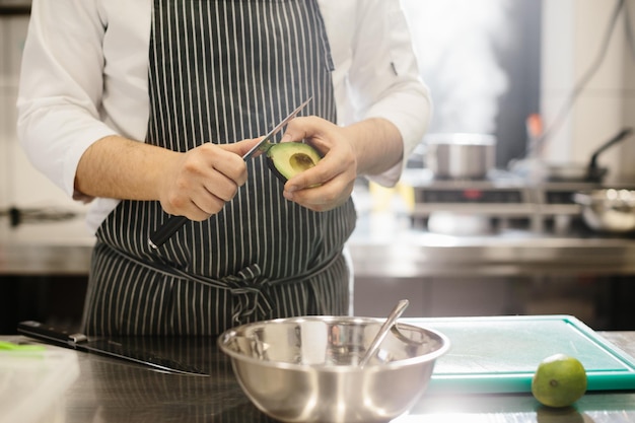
Input: Does the lime stretch wider than 0.03 metres? Write 1 for yes and 0 for no.
Output: 1
Input: Give me the range from the camera to the kitchen knife at (x=104, y=347). In meters, please. Leave out the unit.
Output: 1.40
Input: Estimate how far from the lens the spoon is. In meters, please. Leave out the unit.
Output: 1.23
Input: Find the depth of the lime. In meters, please. Leave out the unit.
Output: 1.20
